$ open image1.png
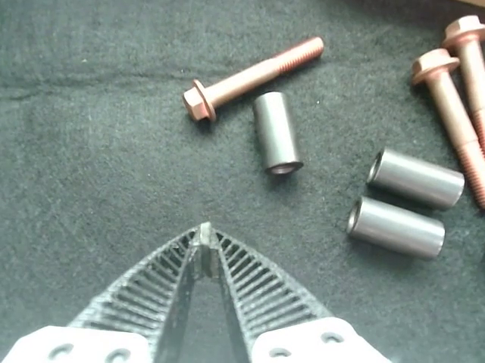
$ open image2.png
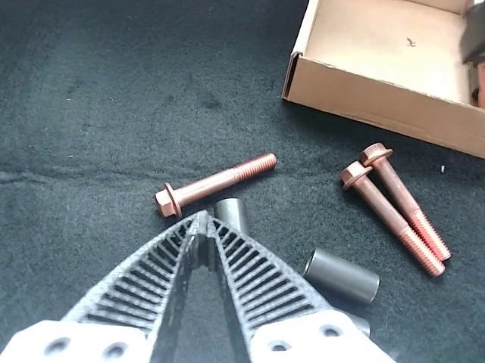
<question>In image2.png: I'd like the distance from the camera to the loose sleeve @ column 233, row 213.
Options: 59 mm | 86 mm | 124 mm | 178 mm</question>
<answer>178 mm</answer>
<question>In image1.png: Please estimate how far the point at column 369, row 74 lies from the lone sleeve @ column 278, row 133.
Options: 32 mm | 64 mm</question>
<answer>64 mm</answer>
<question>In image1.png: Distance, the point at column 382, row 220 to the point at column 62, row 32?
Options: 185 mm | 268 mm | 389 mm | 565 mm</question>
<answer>185 mm</answer>
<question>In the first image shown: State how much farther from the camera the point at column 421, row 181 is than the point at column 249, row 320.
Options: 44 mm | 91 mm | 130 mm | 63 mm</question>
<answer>63 mm</answer>
